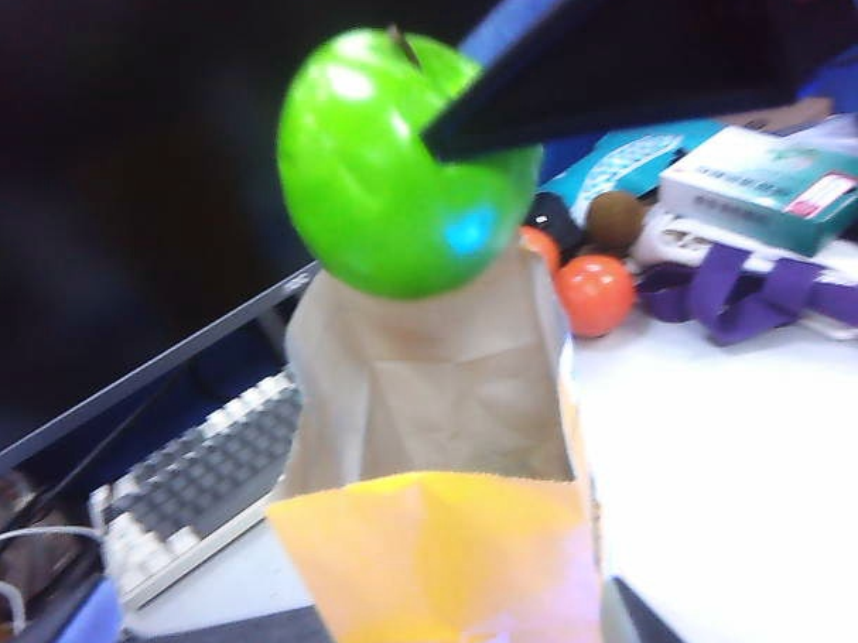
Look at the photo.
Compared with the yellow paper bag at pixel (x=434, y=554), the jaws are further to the left in the image.
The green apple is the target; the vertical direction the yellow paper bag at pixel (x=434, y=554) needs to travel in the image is up.
